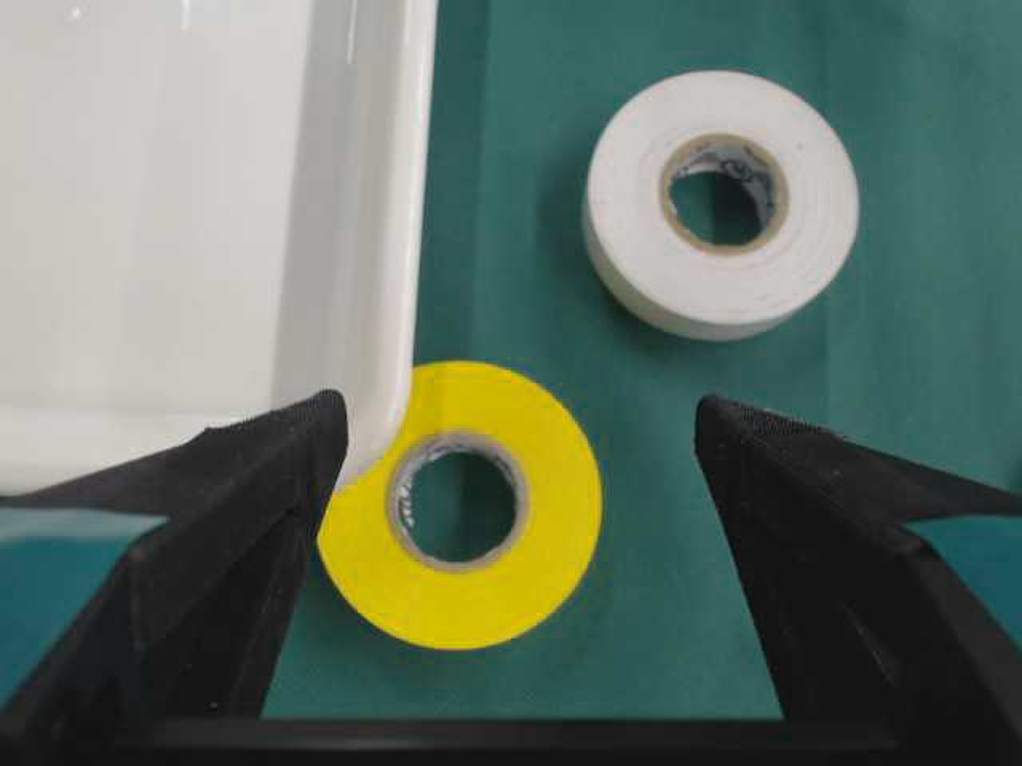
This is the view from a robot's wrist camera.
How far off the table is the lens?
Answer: 11.0 inches
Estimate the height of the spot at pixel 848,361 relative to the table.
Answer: 0.0 inches
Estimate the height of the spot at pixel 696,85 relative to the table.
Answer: 0.7 inches
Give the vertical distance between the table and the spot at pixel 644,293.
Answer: 0.7 inches
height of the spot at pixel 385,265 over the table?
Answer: 1.6 inches
